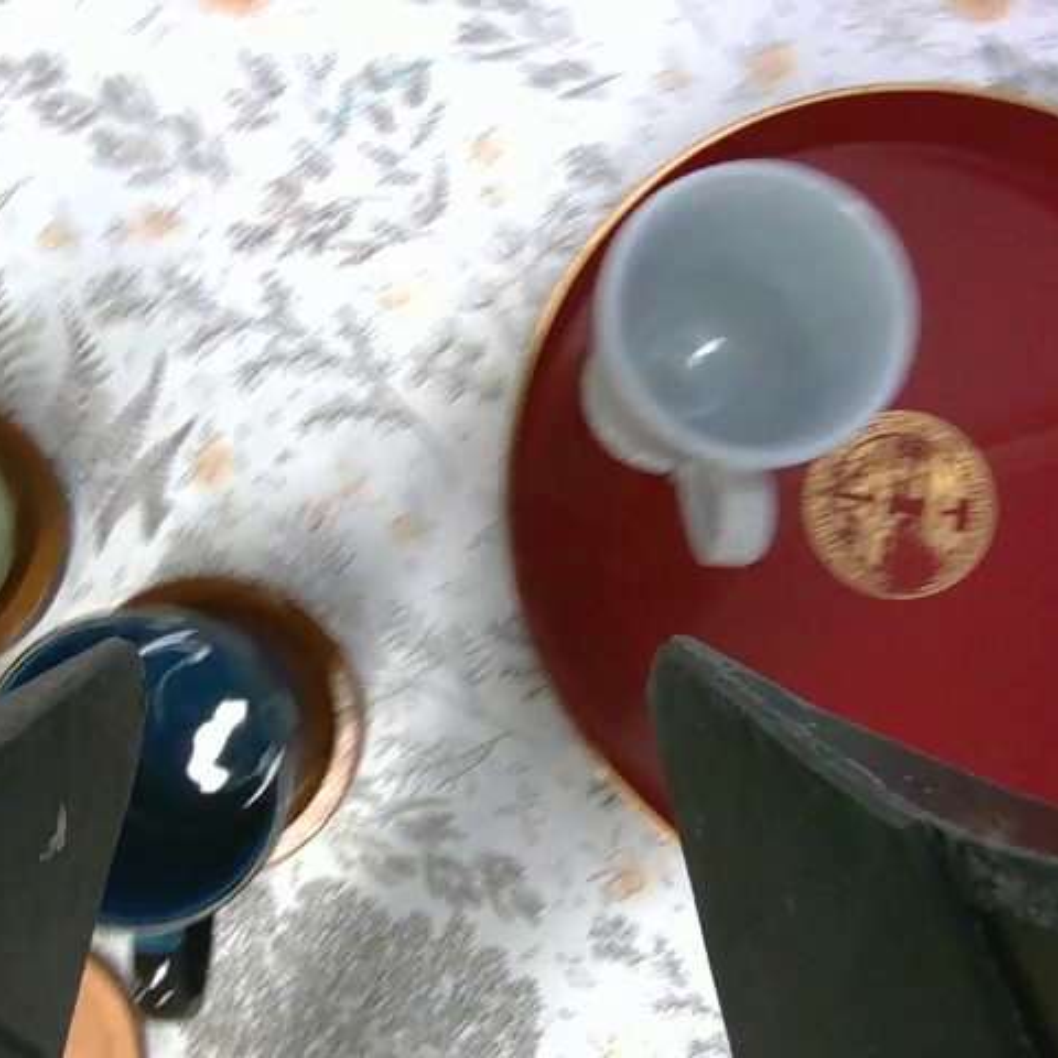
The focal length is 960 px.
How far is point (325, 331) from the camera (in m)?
0.36
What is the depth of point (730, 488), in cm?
26.9
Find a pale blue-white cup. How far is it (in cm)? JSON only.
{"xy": [752, 287], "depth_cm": 30.5}
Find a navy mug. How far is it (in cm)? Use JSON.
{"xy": [214, 781], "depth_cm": 27.1}
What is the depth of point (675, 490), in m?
0.35
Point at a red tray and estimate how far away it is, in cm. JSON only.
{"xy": [1032, 594], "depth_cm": 35.3}
